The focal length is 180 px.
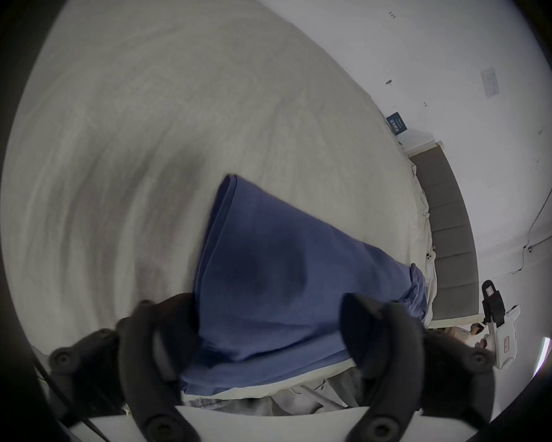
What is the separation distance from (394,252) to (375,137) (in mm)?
344

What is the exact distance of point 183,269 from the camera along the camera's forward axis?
0.088 m

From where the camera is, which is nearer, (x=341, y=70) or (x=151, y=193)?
(x=151, y=193)

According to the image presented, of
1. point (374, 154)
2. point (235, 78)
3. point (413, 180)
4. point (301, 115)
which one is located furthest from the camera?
point (413, 180)

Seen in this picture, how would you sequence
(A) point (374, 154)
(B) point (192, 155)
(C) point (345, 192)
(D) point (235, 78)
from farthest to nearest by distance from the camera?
1. (A) point (374, 154)
2. (C) point (345, 192)
3. (D) point (235, 78)
4. (B) point (192, 155)

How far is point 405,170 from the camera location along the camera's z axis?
678 millimetres

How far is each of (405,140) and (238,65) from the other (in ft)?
4.590

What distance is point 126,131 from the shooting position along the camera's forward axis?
7.5 centimetres

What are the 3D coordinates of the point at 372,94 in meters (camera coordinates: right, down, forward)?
(0.593, -0.761, 0.807)

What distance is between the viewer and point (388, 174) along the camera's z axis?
42.7 centimetres

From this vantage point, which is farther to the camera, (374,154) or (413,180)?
(413,180)

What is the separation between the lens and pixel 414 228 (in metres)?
0.537

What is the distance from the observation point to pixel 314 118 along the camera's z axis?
0.723 ft

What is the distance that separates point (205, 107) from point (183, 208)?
0.084 metres

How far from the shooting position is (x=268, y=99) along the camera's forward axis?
0.541 feet

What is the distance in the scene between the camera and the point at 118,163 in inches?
2.82

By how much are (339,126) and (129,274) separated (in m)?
0.340

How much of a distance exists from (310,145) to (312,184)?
5.3 cm

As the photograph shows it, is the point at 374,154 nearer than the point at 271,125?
No

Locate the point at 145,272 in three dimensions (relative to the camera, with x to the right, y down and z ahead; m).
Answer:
(-0.067, 0.027, 0.074)

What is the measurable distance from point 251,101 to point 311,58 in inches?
14.10

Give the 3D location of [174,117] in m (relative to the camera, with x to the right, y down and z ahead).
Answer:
(-0.071, -0.071, 0.098)

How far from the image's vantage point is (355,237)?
22.1 centimetres
